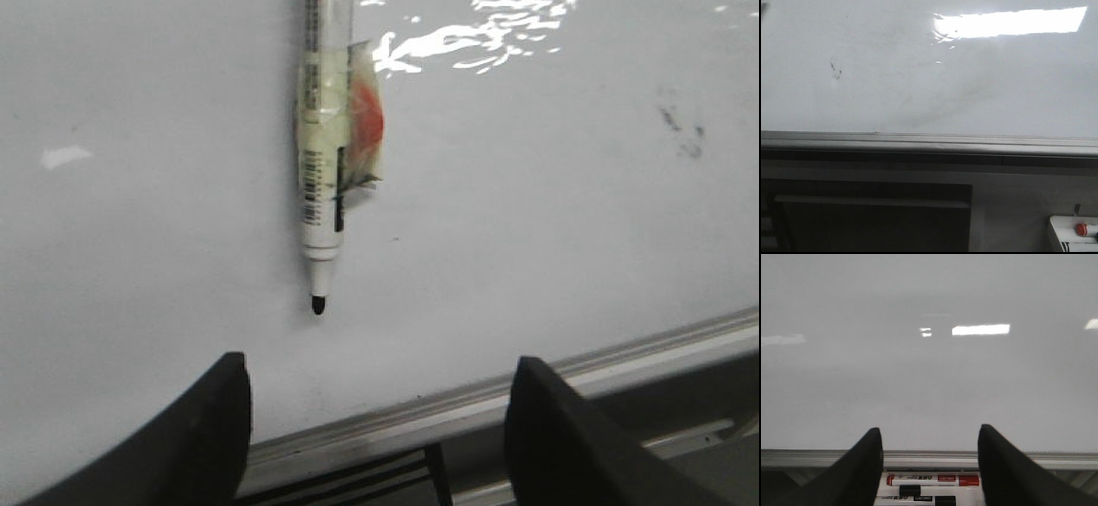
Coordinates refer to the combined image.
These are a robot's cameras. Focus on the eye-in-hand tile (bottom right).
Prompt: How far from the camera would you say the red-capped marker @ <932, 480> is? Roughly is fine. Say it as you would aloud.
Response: Forty-two centimetres

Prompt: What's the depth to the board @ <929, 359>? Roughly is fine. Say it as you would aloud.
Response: Twenty-five centimetres

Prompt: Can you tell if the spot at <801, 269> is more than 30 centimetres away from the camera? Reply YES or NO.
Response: NO

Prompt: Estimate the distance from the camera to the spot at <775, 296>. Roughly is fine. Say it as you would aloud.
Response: Twenty-five centimetres

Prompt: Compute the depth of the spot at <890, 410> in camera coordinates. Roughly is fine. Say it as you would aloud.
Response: Twenty-seven centimetres

